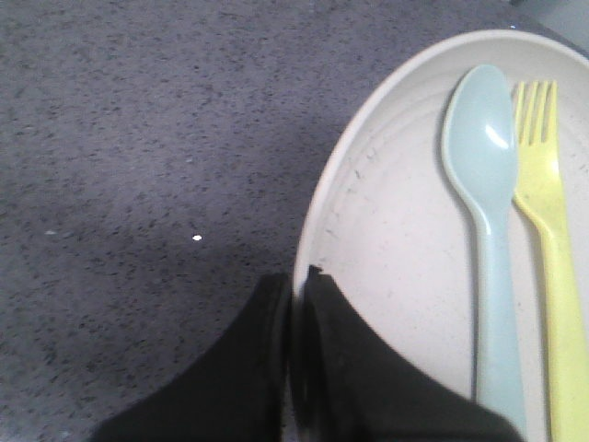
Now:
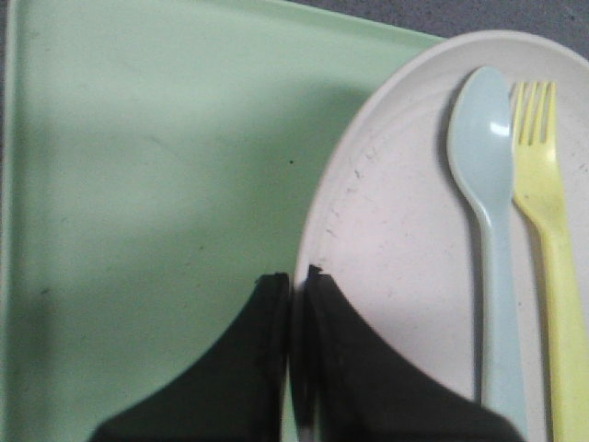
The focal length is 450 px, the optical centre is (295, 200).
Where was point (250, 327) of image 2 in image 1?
on the gripper
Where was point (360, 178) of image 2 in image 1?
moved
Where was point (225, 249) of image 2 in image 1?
hidden
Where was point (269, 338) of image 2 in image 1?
on the gripper
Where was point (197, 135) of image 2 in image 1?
hidden
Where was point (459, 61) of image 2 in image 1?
moved
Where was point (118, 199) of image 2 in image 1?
hidden
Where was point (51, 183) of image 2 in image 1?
hidden
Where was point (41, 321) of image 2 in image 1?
hidden
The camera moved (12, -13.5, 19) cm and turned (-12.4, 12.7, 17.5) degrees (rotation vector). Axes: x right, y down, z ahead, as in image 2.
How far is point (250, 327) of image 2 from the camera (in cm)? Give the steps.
Match in image 1: it moves with the camera, so can't triangulate
Estimated depth ≈ 8.8 cm
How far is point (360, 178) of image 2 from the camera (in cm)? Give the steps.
Match in image 1: it moved, so can't triangulate
Estimated depth ≈ 14.8 cm
